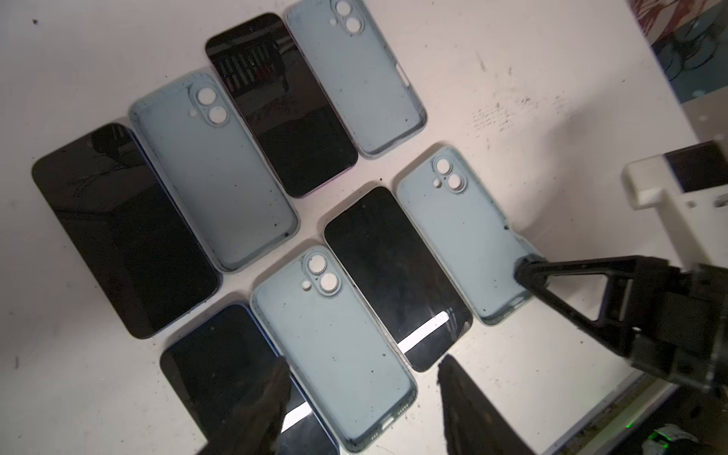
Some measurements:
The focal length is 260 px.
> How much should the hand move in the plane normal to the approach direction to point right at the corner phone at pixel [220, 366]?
left 0.106 m, down 0.091 m
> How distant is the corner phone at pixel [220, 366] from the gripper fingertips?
0.155 m
